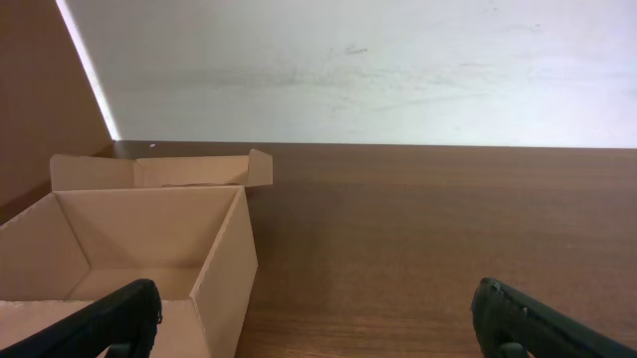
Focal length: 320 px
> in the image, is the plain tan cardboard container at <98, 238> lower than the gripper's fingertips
No.
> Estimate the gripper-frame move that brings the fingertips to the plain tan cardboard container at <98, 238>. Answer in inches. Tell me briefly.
Shift 9.0 in left, 5.1 in down and 7.9 in forward.
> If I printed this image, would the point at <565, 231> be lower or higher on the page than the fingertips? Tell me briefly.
In the image, the point at <565, 231> appears higher than the fingertips.
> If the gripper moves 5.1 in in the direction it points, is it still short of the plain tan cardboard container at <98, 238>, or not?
yes
